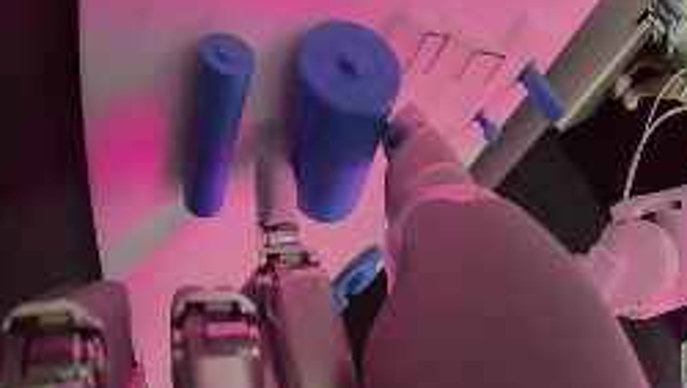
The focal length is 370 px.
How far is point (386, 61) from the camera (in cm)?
11.1
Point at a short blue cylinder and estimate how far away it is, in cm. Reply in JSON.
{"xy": [223, 64], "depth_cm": 7.8}
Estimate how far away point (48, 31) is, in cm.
5.7
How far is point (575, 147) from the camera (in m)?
2.17
